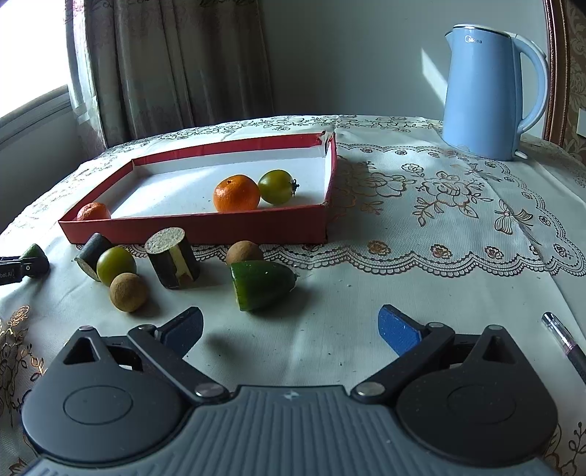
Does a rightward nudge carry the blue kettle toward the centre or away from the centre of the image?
away from the centre

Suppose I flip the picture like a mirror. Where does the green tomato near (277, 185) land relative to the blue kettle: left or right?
right

